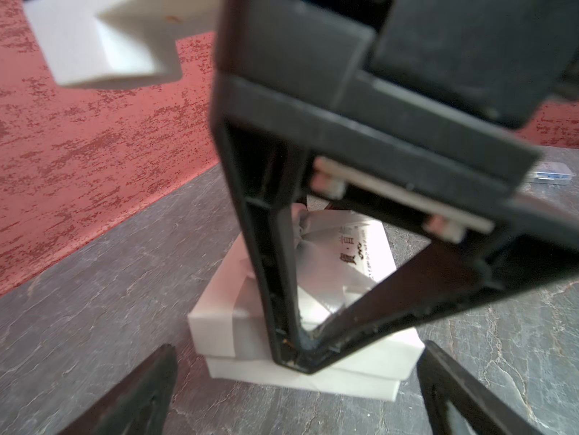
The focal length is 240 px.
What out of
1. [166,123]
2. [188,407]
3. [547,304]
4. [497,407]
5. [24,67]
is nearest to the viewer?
[497,407]

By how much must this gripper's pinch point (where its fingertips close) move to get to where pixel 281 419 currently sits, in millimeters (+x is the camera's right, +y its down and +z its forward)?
(-9, 104, 106)

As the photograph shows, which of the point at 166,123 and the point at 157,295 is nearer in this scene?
the point at 157,295

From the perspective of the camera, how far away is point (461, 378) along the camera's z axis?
0.236 ft

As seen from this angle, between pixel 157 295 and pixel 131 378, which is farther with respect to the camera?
pixel 157 295

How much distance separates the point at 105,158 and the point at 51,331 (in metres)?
0.27

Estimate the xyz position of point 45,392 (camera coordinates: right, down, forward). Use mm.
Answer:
(-237, 159, 246)

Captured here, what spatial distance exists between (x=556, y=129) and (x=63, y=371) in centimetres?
86.9

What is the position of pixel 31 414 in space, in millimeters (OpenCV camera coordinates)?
(-236, 169, 232)

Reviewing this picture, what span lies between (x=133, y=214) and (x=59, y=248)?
0.390 feet

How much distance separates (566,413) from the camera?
0.18 metres

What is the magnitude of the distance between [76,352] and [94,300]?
0.219 feet

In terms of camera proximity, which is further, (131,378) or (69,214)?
(69,214)

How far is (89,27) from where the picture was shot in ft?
0.22

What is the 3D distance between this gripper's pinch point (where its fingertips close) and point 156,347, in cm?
23.7

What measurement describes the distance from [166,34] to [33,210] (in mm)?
467

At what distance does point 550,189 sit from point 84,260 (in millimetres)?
736

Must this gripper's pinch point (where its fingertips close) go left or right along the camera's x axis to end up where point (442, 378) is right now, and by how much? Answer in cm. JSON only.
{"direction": "right", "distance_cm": 4.6}

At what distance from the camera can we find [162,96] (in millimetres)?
491

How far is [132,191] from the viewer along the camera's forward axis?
1.620 feet

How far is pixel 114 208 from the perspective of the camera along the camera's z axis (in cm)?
47.6

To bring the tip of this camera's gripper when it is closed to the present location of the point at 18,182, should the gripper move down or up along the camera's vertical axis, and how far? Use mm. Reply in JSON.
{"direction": "up", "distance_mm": 97}

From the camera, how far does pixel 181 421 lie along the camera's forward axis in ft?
0.69

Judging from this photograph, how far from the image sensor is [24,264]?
0.40 metres

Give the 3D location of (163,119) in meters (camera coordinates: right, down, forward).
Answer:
(-0.256, -0.187, 0.506)

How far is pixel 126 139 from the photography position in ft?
1.51

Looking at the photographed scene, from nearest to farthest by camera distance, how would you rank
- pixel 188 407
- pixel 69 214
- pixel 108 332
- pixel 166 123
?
pixel 188 407 < pixel 108 332 < pixel 69 214 < pixel 166 123
